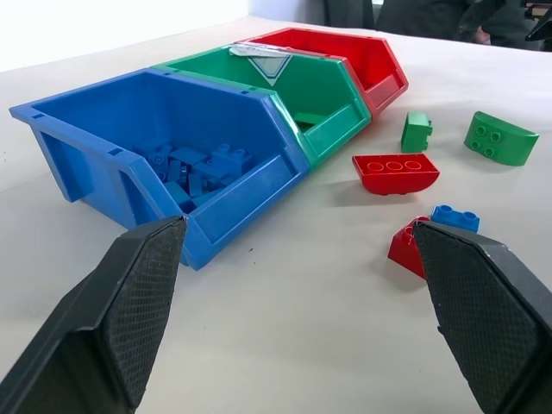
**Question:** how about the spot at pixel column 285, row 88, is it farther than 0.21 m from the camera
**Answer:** yes

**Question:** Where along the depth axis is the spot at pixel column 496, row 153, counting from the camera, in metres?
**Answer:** about 0.318 m

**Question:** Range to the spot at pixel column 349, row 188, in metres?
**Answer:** about 0.289 m

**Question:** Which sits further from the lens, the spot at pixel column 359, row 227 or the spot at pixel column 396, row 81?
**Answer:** the spot at pixel column 396, row 81

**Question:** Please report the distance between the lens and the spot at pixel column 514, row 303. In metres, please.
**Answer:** about 0.062 m

